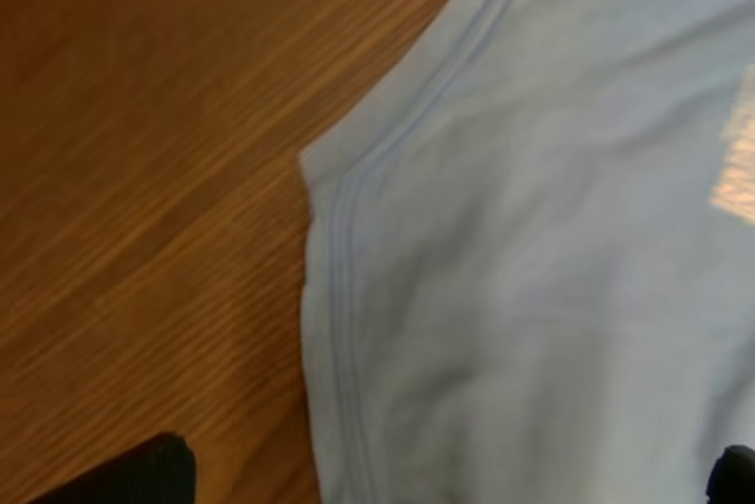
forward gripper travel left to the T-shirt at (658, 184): 6.1 in
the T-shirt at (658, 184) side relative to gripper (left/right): right
